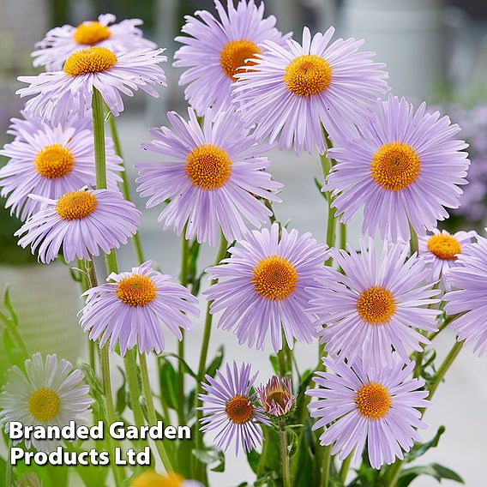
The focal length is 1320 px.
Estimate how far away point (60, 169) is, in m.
0.504
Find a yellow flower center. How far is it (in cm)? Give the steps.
Location: (89, 61)
Edge pixels: (63, 68), (116, 56)
Size in pixels = √((116 − 63)² + (68 − 56)²) = 54 px
Real size ≈ 1.9 cm
Depth = focal length × real size ÷ size in pixels = 1320 × 1.9 ÷ 54 = 46.4 cm
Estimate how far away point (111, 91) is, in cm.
44.7
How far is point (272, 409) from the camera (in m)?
0.448
